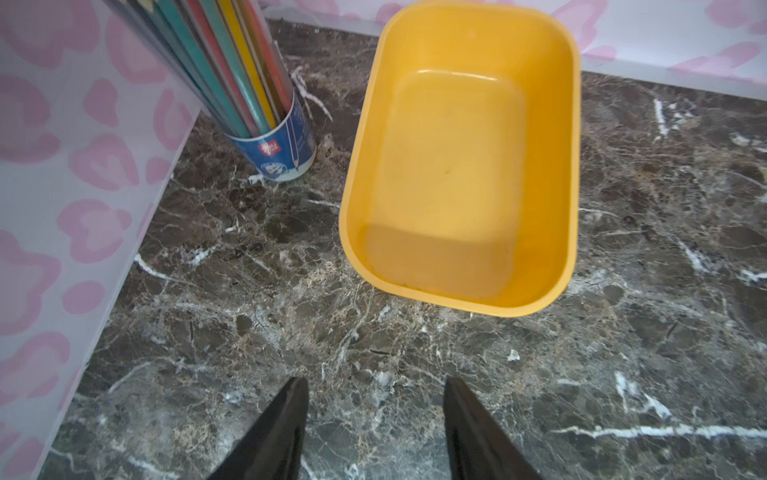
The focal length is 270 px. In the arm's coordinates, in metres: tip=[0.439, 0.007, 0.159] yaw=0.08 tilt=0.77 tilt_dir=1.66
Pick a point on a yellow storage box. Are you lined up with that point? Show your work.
Yellow storage box: at (456, 166)
Going straight down, the gripper lands at: (377, 354)
Offset right in the image ≈ 0.080 m
Offset up in the image ≈ 0.165 m
Image right, in the arm's axes = (cos(yaw), sin(yaw)) = (cos(0.08), sin(0.08)) = (0.997, 0.080)
Image up, in the arm's axes = (-sin(yaw), cos(yaw)) = (-0.080, 0.997)
Move = offset right × image right + offset up × image up = 0.080 × (0.997, 0.080) + 0.165 × (-0.080, 0.997) = (0.067, 0.171) m
Goal = tip + move = (0.439, 0.007) + (0.067, 0.171) = (0.506, 0.178) m
Length of the move = √(0.067² + 0.171²) = 0.184 m
Lined up (within 0.02 m)? 0.184 ≥ 0.02, so no
